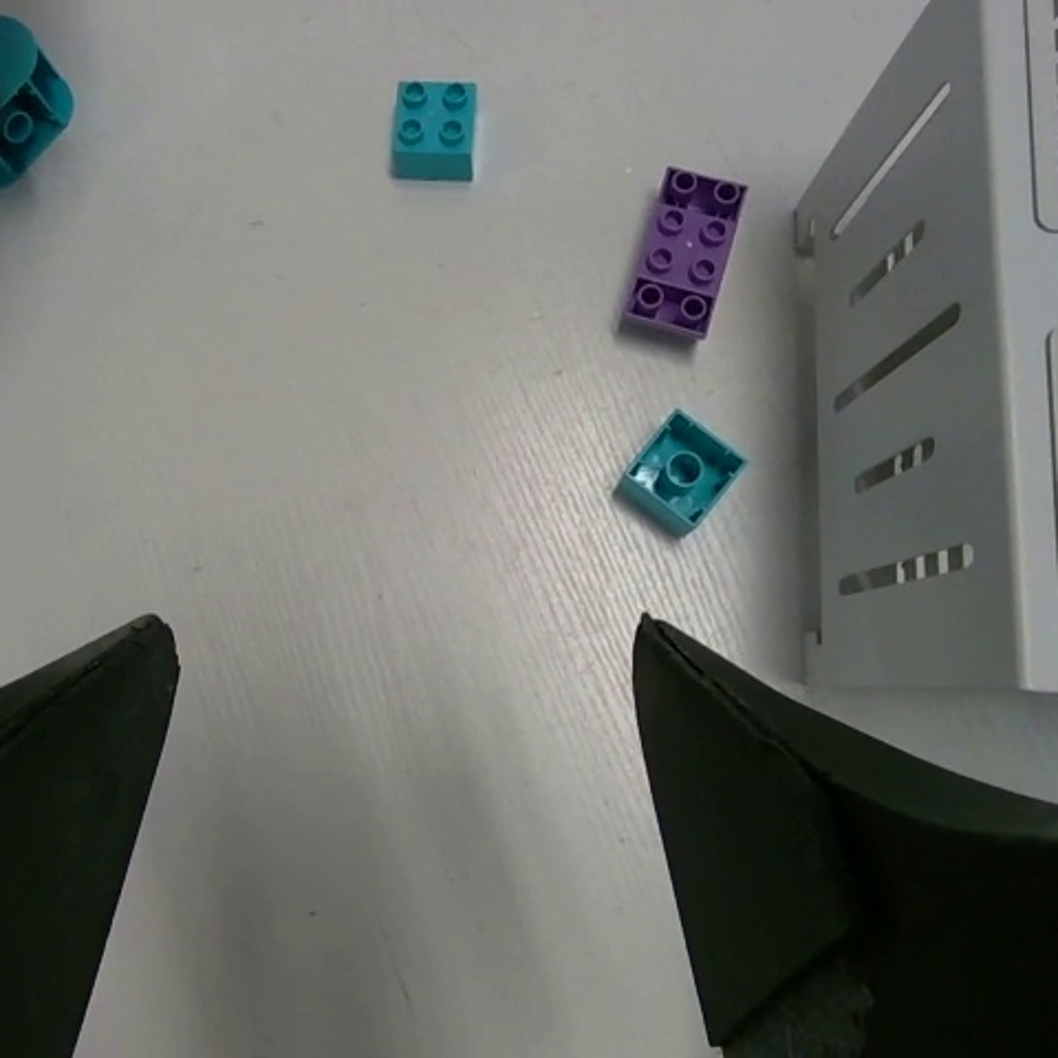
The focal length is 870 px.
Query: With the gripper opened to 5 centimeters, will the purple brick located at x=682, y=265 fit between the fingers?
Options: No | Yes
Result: Yes
